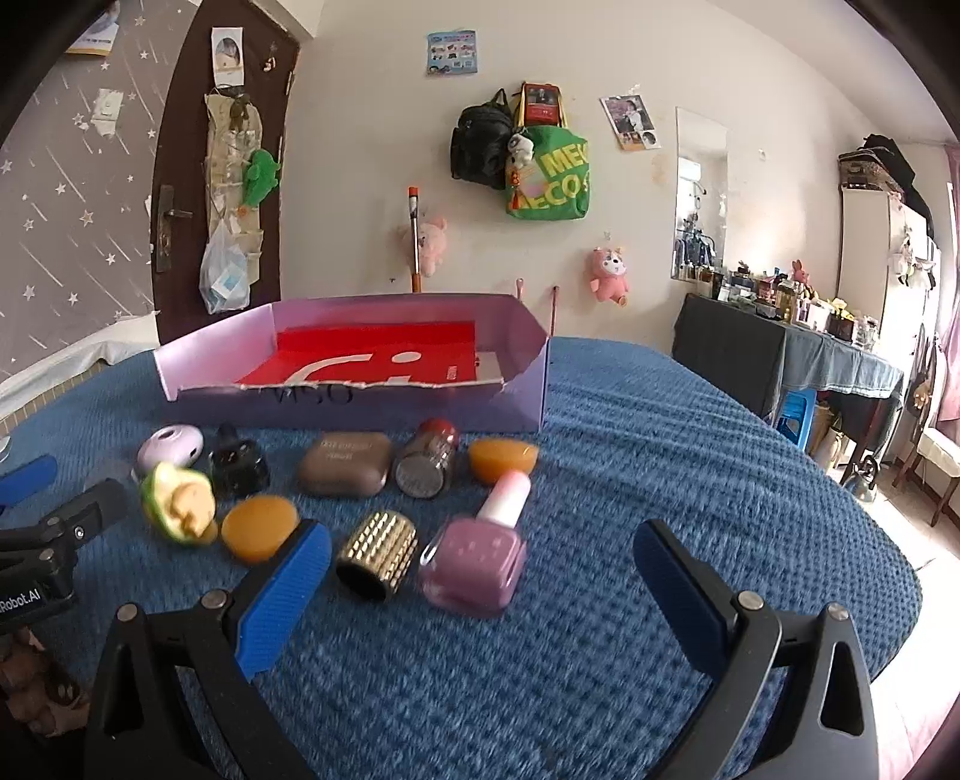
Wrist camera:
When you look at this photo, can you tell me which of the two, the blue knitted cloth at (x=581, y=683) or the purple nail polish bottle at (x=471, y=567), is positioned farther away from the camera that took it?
The purple nail polish bottle.
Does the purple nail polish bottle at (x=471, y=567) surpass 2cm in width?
Yes.
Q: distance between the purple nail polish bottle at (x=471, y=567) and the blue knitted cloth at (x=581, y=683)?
2.3in.
